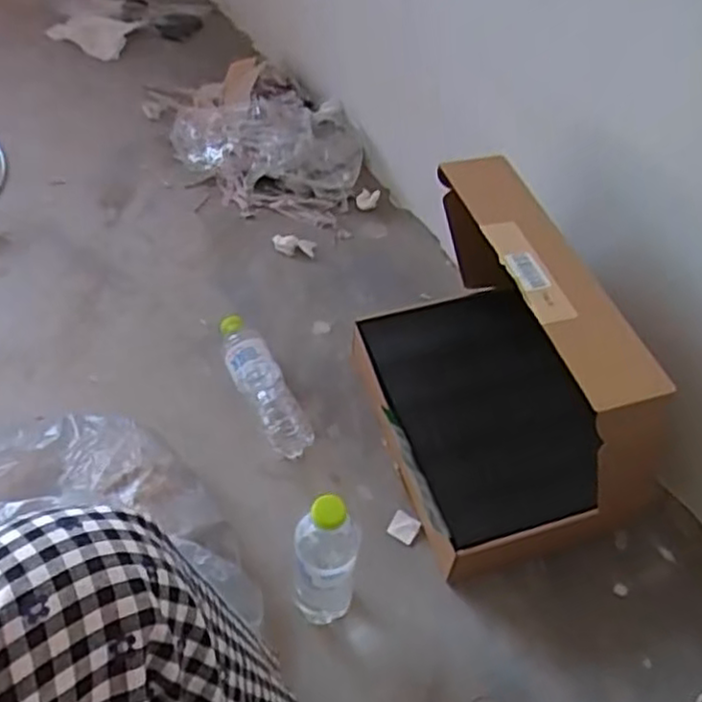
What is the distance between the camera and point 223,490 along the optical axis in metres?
0.90

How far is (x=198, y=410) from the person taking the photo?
0.94 metres

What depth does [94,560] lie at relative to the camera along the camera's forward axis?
0.30 metres

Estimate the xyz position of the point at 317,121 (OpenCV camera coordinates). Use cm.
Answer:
(-5.6, -38.6, 119.9)

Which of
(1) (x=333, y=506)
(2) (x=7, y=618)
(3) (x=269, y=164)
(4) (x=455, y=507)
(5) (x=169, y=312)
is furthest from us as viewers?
(3) (x=269, y=164)

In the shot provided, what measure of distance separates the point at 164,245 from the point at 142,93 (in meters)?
0.39

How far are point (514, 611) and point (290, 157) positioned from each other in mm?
768

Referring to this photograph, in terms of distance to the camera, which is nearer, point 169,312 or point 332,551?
point 332,551

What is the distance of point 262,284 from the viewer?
1.08m

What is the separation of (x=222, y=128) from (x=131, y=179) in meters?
0.18

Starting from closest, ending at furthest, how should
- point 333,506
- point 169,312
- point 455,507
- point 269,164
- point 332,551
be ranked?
point 333,506
point 332,551
point 455,507
point 169,312
point 269,164

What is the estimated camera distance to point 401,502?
2.920 feet

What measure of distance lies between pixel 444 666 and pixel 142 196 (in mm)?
841

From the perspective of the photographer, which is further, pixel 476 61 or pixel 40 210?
pixel 476 61

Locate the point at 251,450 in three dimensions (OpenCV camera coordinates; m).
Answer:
(-0.127, 0.127, 0.911)

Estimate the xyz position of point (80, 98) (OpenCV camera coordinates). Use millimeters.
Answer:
(-498, -465, 1310)

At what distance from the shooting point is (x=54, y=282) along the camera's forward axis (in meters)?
1.08

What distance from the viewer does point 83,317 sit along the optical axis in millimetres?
1049

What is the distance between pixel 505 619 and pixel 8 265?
2.871 feet

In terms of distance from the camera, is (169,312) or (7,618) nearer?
(7,618)

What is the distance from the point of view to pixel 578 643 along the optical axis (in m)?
0.84

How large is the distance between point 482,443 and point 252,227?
52.7cm

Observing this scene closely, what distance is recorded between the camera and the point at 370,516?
0.90m
